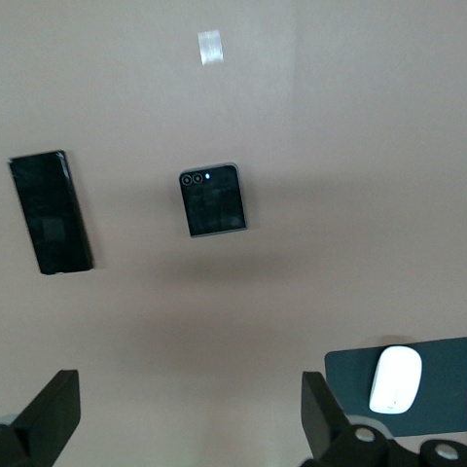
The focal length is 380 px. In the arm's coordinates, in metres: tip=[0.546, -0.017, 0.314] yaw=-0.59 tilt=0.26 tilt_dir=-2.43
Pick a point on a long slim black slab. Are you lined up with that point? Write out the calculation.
Long slim black slab: pixel (49, 211)
Where the gripper would land: (224, 201)
Error right in the picture ≈ -0.225 m
Error up in the picture ≈ -0.013 m
Picture right, in the arm's axes = (cos(yaw), sin(yaw)) = (cos(-0.59), sin(-0.59)) = (0.831, -0.556)
Picture up, in the arm's axes = (-sin(yaw), cos(yaw)) = (0.556, 0.831)
Move = error right × picture right + error up × picture up = -0.225 × (0.831, -0.556) + (-0.013) × (0.556, 0.831) = (-0.194, 0.114) m
Target = tip + move = (0.546, -0.017) + (-0.194, 0.114) = (0.352, 0.097) m
Length of the move = √((-0.194)² + 0.114²) = 0.225 m
Lined up (within 0.02 m)? 0.225 ≥ 0.02, so no
